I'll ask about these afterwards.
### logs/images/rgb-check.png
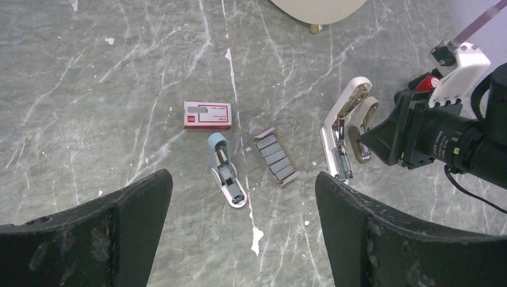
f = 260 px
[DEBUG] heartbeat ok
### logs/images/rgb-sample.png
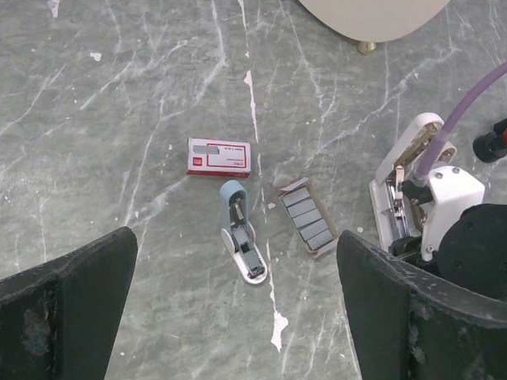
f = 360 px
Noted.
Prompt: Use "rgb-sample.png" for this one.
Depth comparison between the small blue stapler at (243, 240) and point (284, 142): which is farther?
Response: Point (284, 142)

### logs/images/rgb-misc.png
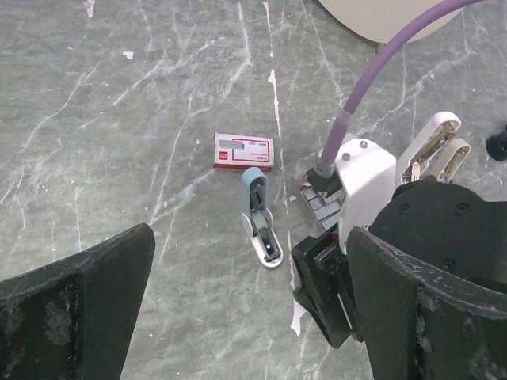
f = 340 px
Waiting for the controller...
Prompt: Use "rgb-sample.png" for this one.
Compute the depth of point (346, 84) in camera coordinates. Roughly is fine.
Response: About 49 cm

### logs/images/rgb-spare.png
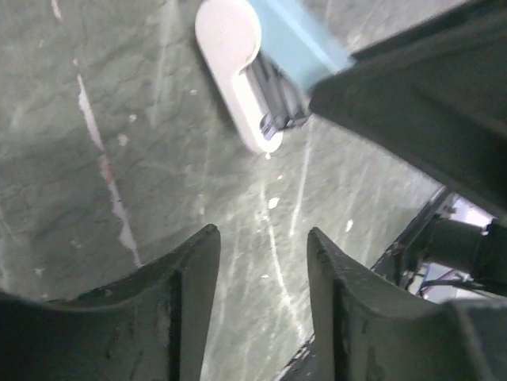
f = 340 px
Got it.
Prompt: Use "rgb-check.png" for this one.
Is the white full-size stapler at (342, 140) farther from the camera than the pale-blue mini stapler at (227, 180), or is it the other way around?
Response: The white full-size stapler

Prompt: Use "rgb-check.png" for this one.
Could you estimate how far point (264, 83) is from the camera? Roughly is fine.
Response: About 44 cm

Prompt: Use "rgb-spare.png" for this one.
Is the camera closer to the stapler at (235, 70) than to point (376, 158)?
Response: Yes

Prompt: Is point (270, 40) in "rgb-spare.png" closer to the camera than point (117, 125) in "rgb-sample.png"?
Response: Yes

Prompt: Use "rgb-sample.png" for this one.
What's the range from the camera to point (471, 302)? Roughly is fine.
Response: About 8 cm

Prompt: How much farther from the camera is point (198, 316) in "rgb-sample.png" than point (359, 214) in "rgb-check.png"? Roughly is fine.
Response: 26 cm

